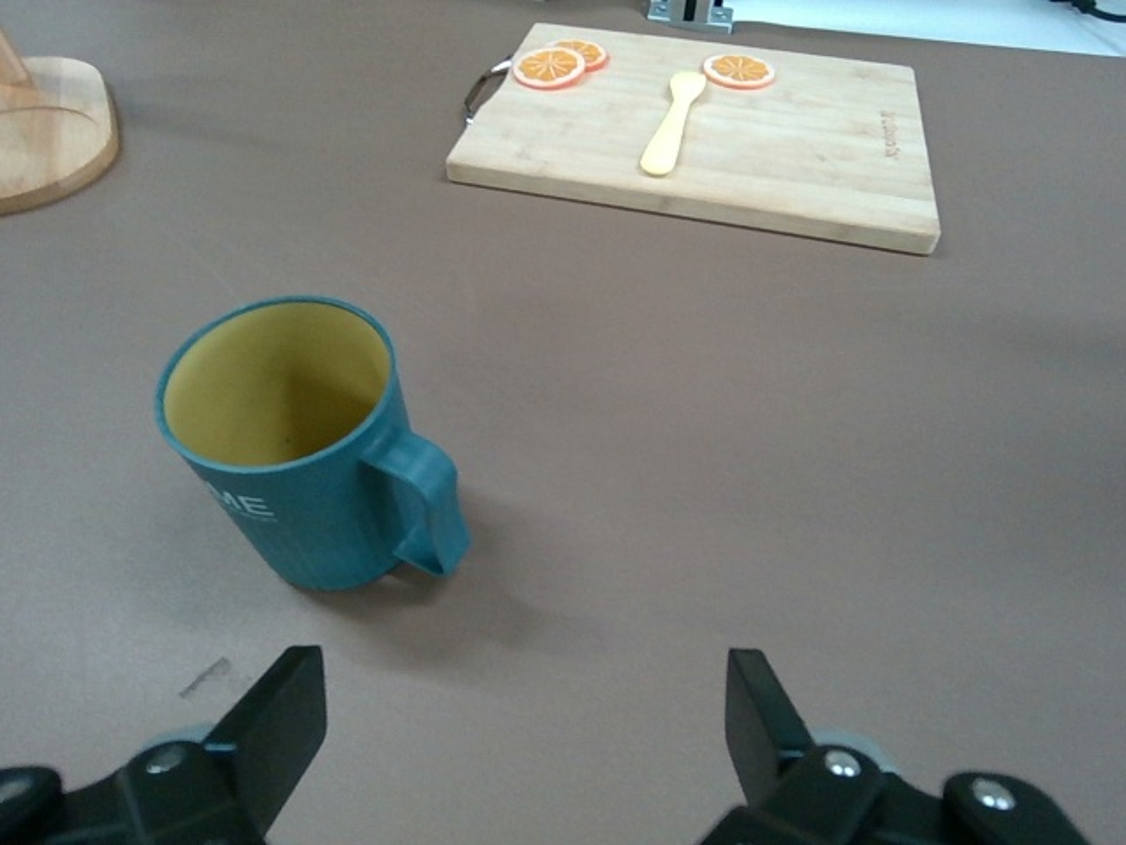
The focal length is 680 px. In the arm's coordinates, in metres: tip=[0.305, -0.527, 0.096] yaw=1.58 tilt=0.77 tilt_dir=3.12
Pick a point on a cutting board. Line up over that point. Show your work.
Cutting board: pixel (815, 154)
Going straight down, the gripper lands at: (536, 785)
Offset right in the image ≈ 0.194 m
Offset up in the image ≈ 0.398 m
Image right, in the arm's axes = (cos(yaw), sin(yaw)) = (cos(1.58), sin(1.58)) = (-0.009, 1.000)
Image up, in the arm's axes = (-sin(yaw), cos(yaw)) = (-1.000, -0.009)
Move = offset right × image right + offset up × image up = 0.194 × (-0.009, 1.000) + 0.398 × (-1.000, -0.009) = (-0.400, 0.190) m
Target = tip + move = (0.305, -0.527) + (-0.400, 0.190) = (-0.095, -0.337) m
Length of the move = √((-0.400)² + 0.190²) = 0.443 m
Lined up to begin with (within 0.02 m)? 0.443 ≥ 0.02, so no
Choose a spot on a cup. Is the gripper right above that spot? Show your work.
Cup: pixel (278, 400)
Going straight down, the gripper lands at: (536, 785)
Offset right in the image ≈ -0.110 m
Offset up in the image ≈ 0.139 m
Image right, in the arm's axes = (cos(yaw), sin(yaw)) = (cos(1.58), sin(1.58)) = (-0.009, 1.000)
Image up, in the arm's axes = (-sin(yaw), cos(yaw)) = (-1.000, -0.009)
Move = offset right × image right + offset up × image up = -0.110 × (-0.009, 1.000) + 0.139 × (-1.000, -0.009) = (-0.138, -0.111) m
Target = tip + move = (0.305, -0.527) + (-0.138, -0.111) = (0.167, -0.638) m
Length of the move = √((-0.138)² + (-0.111)²) = 0.177 m
Lined up (within 0.02 m)? 0.177 ≥ 0.02, so no
